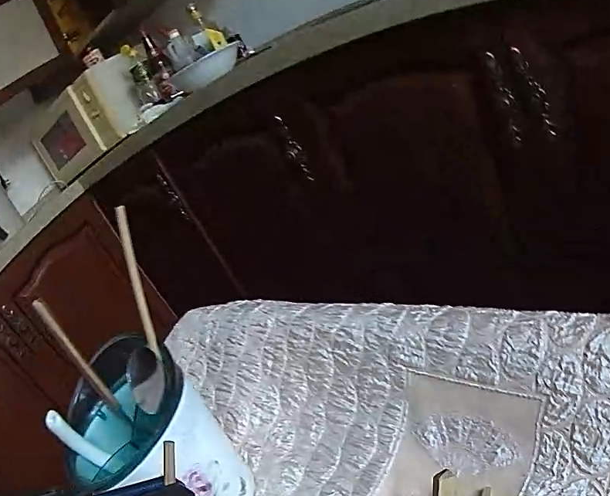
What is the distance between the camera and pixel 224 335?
0.481 meters

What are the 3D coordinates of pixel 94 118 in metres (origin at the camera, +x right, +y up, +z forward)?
(-0.719, 0.476, 1.470)

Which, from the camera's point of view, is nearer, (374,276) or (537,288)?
(537,288)

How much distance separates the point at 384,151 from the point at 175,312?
0.987m

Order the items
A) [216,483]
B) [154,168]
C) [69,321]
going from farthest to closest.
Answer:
[69,321] → [154,168] → [216,483]

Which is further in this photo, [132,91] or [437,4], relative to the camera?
[132,91]

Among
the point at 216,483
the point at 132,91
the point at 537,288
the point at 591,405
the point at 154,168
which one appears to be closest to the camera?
the point at 591,405

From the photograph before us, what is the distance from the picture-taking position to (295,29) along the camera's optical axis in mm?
1380

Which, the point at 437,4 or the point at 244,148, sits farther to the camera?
the point at 244,148

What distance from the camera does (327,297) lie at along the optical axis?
112.8 centimetres

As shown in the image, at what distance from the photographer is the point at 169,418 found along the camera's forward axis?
0.292 meters

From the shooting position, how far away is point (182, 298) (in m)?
1.471

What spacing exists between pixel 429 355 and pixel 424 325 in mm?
24

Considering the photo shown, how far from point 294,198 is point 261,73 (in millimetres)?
281

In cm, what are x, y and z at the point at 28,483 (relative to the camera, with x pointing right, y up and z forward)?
(-84.5, -56.2, 109.2)

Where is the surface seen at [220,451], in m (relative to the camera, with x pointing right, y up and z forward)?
(-0.068, -0.143, 0.326)

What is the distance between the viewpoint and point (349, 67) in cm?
75.5

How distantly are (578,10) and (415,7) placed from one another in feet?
0.722

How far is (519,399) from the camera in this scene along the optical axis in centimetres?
25.9

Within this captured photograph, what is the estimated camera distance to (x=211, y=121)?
3.205 feet

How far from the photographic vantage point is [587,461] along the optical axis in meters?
0.212

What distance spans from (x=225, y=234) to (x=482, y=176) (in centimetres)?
65.0

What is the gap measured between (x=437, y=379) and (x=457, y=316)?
0.154ft
